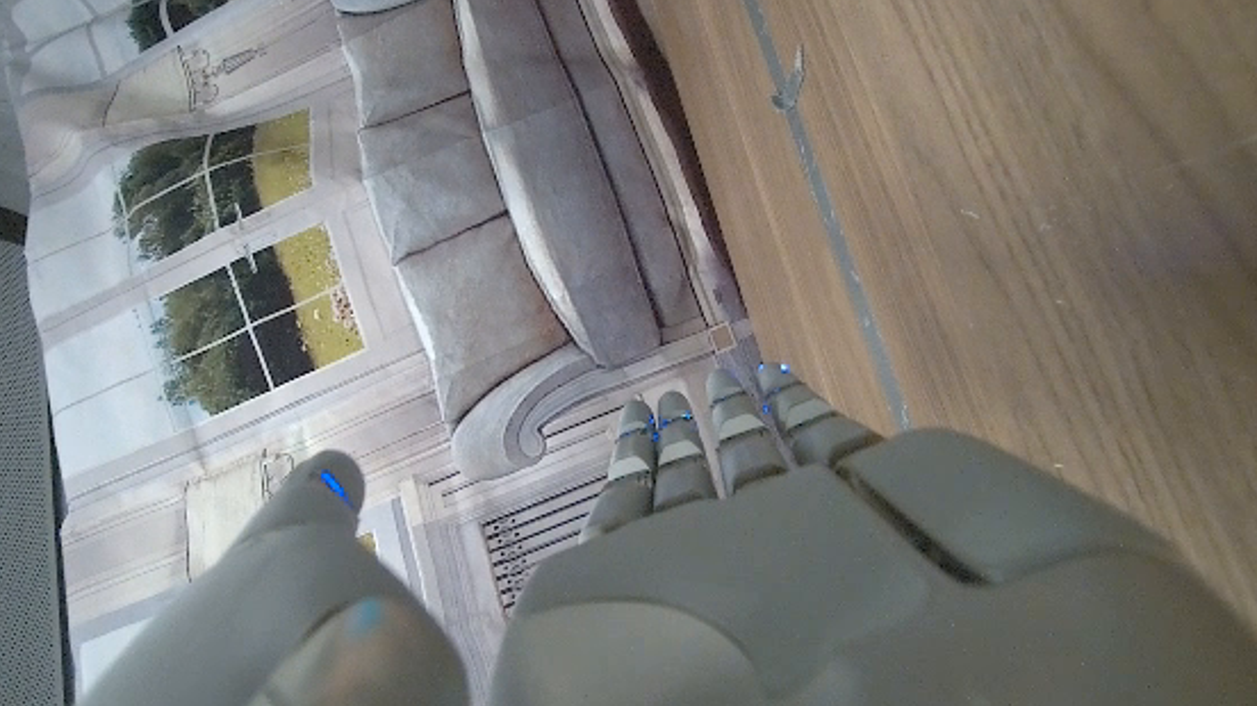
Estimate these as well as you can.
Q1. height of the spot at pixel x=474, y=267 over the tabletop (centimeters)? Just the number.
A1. 28.2

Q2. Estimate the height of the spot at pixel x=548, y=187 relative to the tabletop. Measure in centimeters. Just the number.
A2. 17.7

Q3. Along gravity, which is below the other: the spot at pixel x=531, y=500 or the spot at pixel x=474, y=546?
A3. spot at pixel x=531, y=500

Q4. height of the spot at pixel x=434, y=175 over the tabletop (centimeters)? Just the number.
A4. 30.2

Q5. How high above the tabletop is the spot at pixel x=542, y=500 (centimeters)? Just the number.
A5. 26.5

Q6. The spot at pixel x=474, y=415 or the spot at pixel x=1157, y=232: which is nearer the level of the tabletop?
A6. spot at pixel x=1157, y=232

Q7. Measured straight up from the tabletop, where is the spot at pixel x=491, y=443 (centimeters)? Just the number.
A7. 30.6

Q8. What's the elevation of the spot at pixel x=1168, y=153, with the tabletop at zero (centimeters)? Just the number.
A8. 0.0

